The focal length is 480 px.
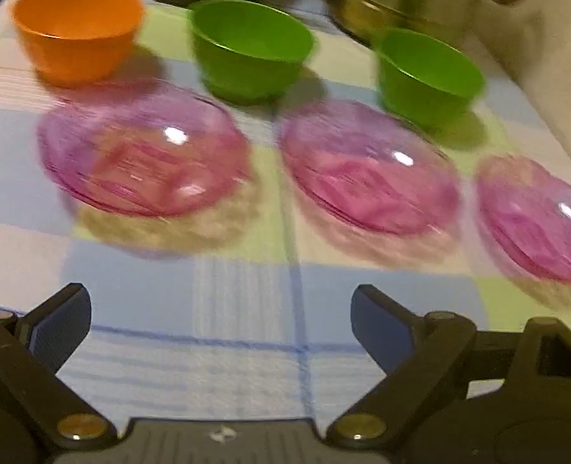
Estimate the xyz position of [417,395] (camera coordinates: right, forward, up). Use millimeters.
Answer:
(22, 74, -27)

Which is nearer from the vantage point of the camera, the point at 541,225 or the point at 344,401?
the point at 344,401

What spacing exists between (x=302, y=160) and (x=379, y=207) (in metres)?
0.087

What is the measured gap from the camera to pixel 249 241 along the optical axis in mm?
389

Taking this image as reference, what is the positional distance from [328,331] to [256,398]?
0.256ft

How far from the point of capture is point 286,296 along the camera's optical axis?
36.4 centimetres

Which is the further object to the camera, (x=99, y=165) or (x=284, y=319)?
(x=99, y=165)

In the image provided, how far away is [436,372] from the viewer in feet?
0.264

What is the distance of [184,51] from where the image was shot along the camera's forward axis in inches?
22.07

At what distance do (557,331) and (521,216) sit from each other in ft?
1.523

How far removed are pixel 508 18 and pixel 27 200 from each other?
0.862 metres

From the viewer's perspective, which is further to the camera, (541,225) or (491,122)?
(491,122)

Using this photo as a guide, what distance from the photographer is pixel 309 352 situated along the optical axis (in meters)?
0.335

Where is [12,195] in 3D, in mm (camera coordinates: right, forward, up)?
(-225, 348, 26)

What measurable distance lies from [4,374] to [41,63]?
17.63 inches

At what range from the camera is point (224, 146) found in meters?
0.416

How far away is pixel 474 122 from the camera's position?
0.615 metres

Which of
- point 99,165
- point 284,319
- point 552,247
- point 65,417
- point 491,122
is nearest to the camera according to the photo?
point 65,417

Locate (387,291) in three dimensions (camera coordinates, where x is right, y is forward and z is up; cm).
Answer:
(8.5, 38.8, -5.0)

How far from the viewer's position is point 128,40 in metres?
0.436

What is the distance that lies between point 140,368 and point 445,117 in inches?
17.00

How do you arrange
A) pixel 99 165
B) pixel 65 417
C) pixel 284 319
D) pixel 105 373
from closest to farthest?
pixel 65 417 → pixel 105 373 → pixel 284 319 → pixel 99 165

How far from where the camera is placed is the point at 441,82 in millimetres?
590
